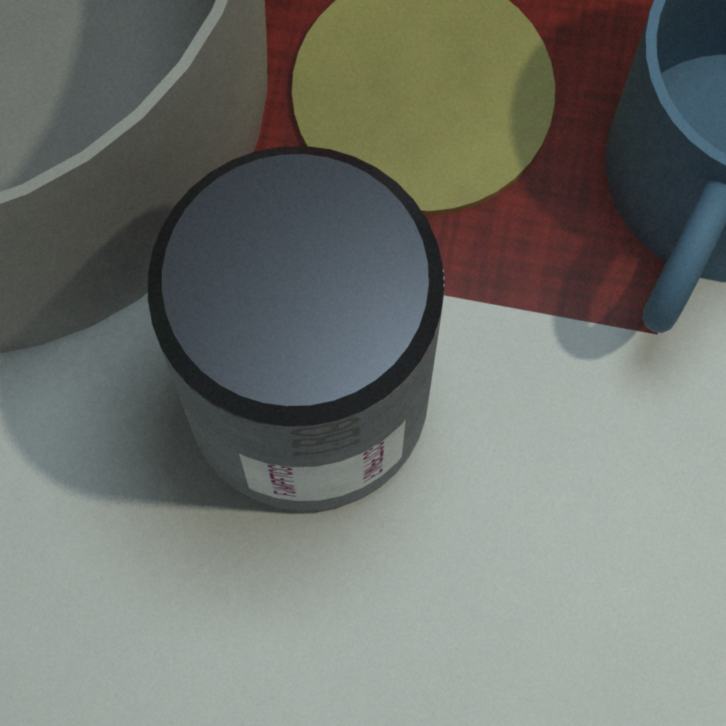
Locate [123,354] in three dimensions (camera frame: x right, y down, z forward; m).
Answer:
(-0.074, -0.003, 0.531)

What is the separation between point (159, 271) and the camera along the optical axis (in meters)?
0.423

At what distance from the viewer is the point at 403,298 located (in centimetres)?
42.0

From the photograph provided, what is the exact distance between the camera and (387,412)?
0.433 metres

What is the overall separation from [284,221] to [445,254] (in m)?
0.123

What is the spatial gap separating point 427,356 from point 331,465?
0.049 m

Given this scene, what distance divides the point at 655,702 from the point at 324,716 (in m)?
0.097

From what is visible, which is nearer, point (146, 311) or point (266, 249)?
point (266, 249)

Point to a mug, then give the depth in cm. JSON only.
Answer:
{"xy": [671, 152], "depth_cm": 47.9}

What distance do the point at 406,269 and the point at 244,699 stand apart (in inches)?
5.97

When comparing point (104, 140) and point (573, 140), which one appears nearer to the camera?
point (104, 140)

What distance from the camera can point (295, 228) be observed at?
42.5 centimetres

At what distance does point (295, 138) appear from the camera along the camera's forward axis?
1.810ft

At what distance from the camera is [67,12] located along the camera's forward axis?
56.0 centimetres

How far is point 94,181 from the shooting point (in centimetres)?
43.7

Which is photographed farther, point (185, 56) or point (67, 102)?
point (67, 102)

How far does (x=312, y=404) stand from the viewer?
1.353 feet

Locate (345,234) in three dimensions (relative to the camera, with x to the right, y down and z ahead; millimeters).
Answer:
(-4, -32, 425)
